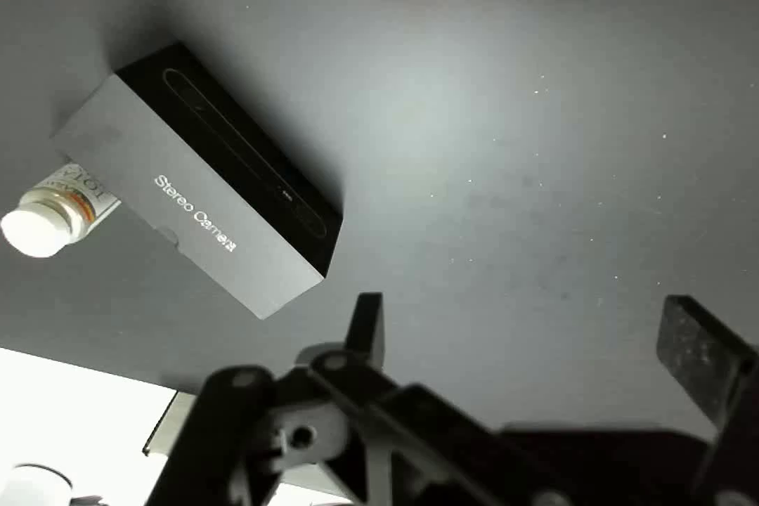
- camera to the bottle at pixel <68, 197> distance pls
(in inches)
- 15.9 inches.
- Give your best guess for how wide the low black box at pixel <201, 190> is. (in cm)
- 12.2 centimeters.
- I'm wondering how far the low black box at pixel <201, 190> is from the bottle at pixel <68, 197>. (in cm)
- 12.1 centimeters.
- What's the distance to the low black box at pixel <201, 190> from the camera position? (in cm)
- 37.3 centimeters.
